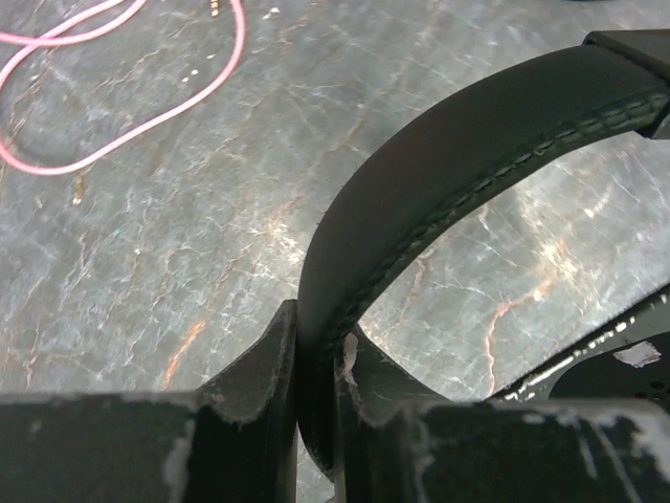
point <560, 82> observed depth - 8.2 cm
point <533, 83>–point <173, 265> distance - 26.4 cm
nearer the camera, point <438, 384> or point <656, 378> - point <656, 378>
